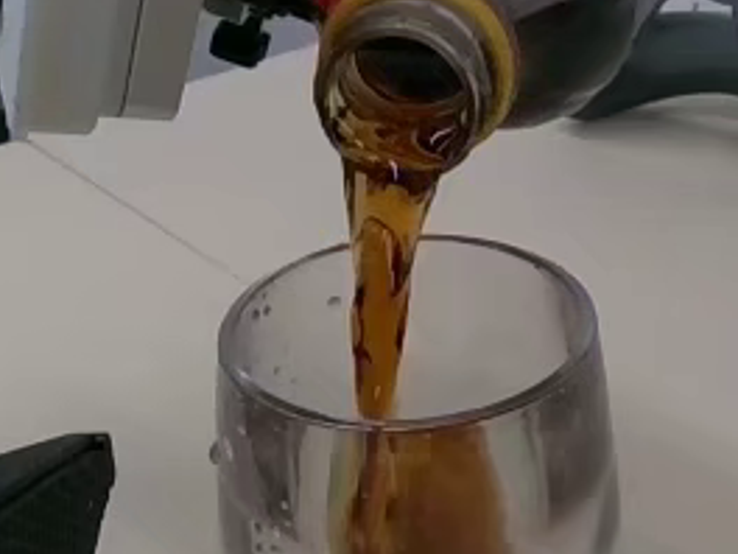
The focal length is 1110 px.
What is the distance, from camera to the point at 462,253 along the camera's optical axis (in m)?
0.177

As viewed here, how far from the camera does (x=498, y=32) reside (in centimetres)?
17.0

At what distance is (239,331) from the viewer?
164mm

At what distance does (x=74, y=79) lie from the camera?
0.170 meters

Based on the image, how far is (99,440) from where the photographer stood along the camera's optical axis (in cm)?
9.9

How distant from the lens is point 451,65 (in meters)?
0.164

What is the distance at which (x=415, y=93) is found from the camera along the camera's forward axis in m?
0.168

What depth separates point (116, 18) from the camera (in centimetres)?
16.5

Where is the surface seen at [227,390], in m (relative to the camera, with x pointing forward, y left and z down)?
(0.161, 0.021, 0.017)

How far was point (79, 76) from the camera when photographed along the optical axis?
17.0 centimetres
